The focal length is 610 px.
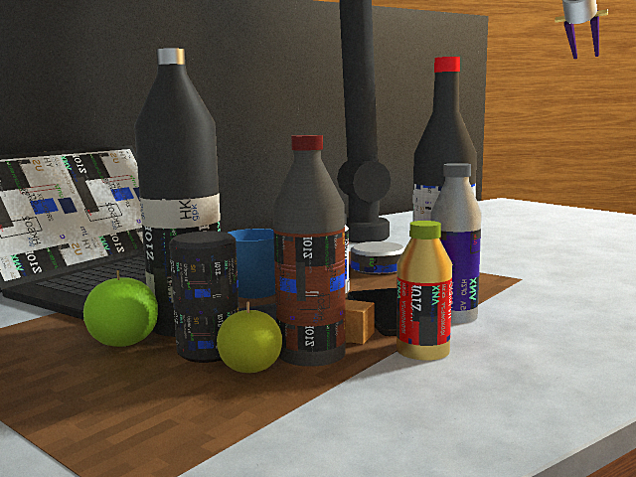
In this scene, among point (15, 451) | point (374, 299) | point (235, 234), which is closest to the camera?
point (15, 451)

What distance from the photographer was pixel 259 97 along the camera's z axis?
128.5 cm

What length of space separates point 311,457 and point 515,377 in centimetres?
22.8

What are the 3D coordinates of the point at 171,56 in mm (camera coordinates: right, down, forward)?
(-155, -193, 642)

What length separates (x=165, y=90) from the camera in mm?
639

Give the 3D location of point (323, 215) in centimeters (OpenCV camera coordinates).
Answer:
(0.5, -2.2, 56.7)

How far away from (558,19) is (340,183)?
21.06 inches

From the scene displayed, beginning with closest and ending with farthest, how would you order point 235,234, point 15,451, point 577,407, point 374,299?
point 15,451 < point 577,407 < point 374,299 < point 235,234

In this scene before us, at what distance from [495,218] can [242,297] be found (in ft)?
2.474

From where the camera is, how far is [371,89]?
1.108 meters

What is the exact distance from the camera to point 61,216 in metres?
0.950

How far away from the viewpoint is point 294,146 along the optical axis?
57.6 centimetres

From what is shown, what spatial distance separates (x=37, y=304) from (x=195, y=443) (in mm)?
432

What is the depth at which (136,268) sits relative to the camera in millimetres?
926

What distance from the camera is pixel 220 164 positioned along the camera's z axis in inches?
49.44

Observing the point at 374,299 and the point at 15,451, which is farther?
the point at 374,299

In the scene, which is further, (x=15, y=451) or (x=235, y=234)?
(x=235, y=234)

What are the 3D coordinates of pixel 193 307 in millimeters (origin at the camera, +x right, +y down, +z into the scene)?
(-121, 67, 590)

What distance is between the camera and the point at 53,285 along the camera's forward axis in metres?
0.838

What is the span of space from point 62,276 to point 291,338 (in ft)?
1.499

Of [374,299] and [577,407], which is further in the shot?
[374,299]

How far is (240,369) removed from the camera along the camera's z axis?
563 mm

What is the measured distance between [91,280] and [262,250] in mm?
264
